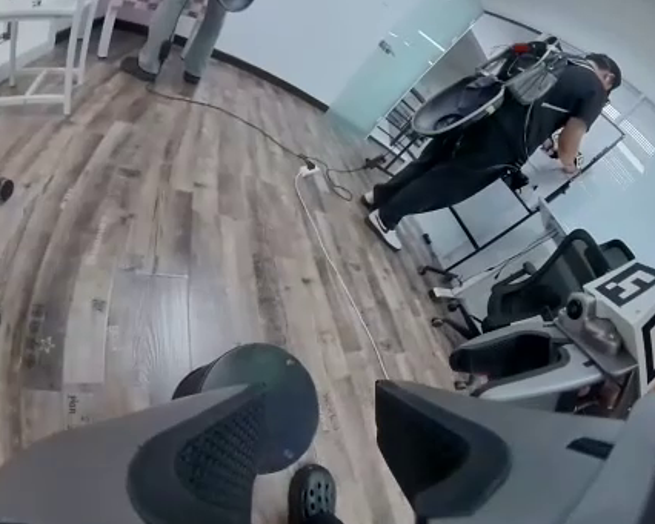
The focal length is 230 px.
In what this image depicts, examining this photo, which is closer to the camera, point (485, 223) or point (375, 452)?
point (375, 452)

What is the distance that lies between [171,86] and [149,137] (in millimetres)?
660

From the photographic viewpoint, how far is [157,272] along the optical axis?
21.41 inches

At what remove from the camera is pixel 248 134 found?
4.082ft

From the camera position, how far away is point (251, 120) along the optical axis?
53.83 inches

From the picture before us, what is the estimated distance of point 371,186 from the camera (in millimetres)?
1982

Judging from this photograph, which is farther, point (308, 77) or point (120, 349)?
point (308, 77)

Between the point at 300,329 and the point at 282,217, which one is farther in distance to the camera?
the point at 282,217

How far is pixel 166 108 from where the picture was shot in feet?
3.08

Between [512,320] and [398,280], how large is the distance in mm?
646

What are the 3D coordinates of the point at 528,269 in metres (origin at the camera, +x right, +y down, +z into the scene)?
(1.144, 0.033, 1.091)

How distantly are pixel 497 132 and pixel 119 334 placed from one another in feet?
4.99

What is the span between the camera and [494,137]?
86.7 centimetres

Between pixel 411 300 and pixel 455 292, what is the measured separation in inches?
19.35

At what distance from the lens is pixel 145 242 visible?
0.56 meters

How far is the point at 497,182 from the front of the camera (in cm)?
147.0

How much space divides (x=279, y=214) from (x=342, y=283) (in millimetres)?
412

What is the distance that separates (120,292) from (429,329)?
1401 millimetres

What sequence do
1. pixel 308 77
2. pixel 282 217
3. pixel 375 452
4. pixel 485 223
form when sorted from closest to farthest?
1. pixel 375 452
2. pixel 282 217
3. pixel 485 223
4. pixel 308 77

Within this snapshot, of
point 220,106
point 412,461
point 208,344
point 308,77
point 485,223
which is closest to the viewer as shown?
point 412,461

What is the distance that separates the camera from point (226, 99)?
1364mm

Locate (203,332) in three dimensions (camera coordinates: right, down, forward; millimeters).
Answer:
(-320, 182, 540)

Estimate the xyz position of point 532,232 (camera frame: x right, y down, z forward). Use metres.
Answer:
(1.339, -0.203, 1.235)
